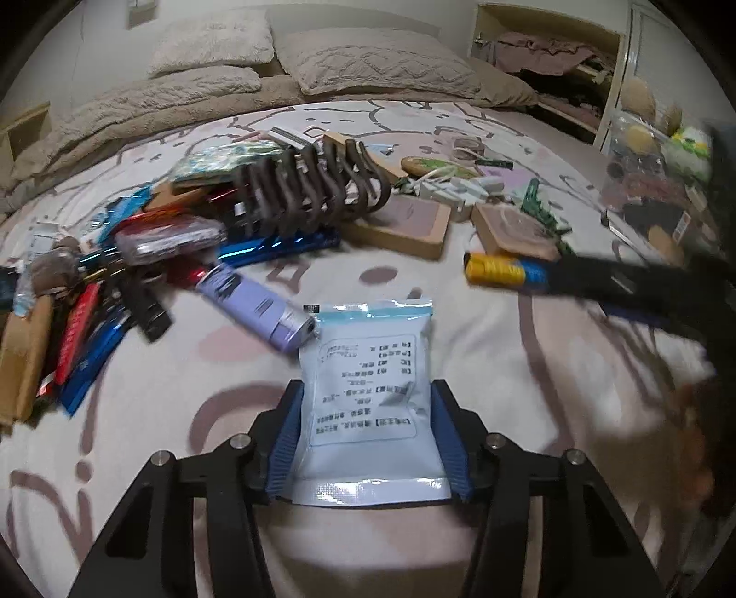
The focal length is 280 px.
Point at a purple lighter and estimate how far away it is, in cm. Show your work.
Pixel: (258, 313)
Edge pixels: (239, 324), (266, 286)
Span in the image = sqrt((266 - 239)^2 + (324 - 286)^2) = 47 px
Actual span: about 2.4 cm
Depth = focal length * actual span / span in the image = 280 * 2.4 / 47 = 14.3 cm
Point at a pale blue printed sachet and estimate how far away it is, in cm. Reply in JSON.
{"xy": [368, 391], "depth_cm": 10.8}
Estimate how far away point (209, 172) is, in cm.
17.6
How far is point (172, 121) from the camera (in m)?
0.425
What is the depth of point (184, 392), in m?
0.111
